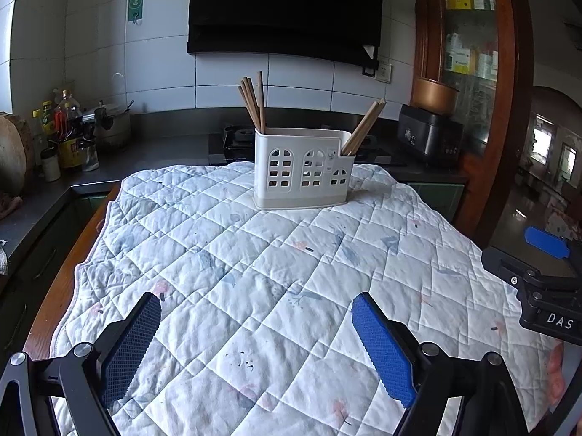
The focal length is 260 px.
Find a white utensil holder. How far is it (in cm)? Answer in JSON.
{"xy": [300, 167], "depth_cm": 45.3}
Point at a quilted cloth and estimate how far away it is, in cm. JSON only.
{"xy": [256, 391], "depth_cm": 20.2}
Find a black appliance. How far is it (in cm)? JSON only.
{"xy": [432, 137], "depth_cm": 85.2}
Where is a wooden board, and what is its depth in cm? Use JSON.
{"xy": [57, 300], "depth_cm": 27.4}
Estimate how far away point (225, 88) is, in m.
1.059
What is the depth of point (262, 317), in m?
0.278
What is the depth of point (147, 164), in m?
0.774
